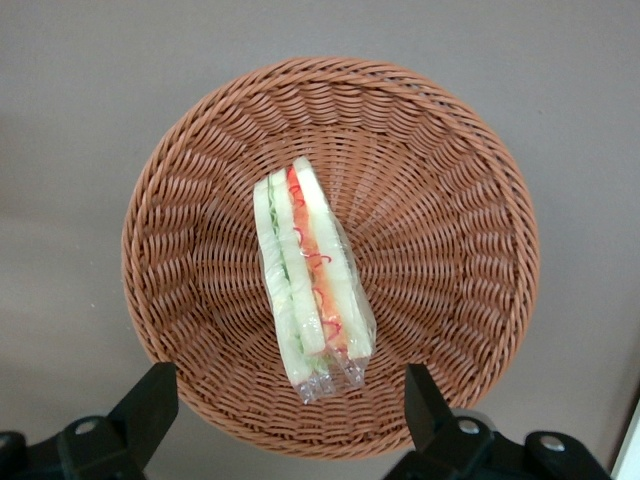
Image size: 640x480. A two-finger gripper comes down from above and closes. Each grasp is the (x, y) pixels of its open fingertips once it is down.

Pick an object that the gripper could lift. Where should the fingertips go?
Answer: [[254, 335], [379, 267]]

